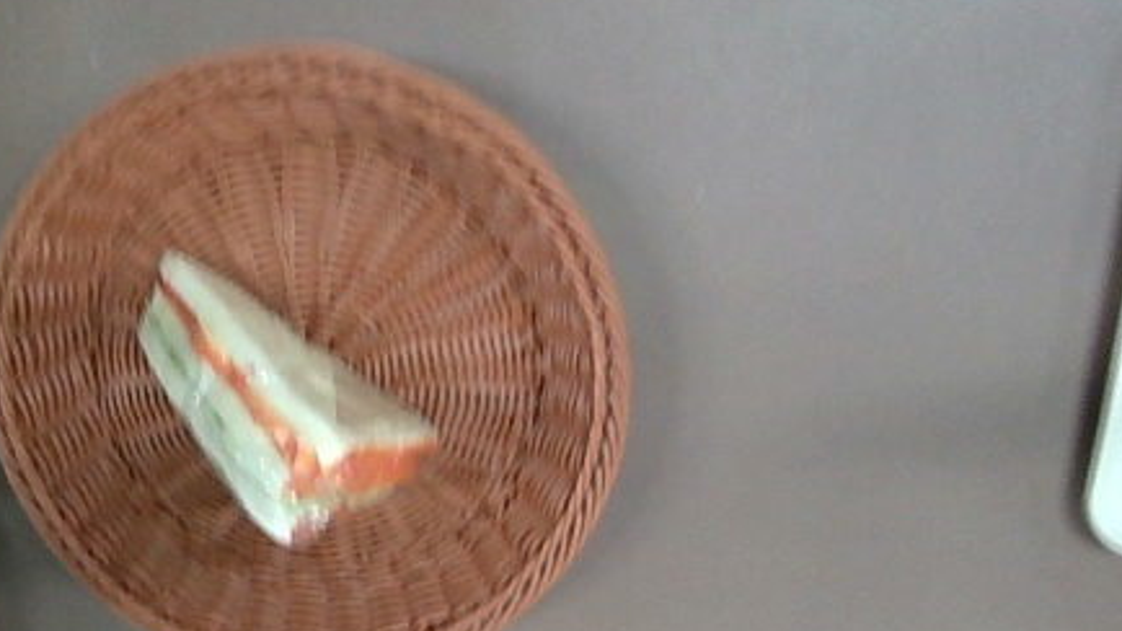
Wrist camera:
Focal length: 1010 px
What's the distance to the sandwich from the camera position? [m] Format: JSON
=> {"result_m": 0.432}
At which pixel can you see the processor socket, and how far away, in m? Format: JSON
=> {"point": null, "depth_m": null}
Where in the image can you see the round reddish-brown wicker basket? Format: JSON
=> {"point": [471, 208]}
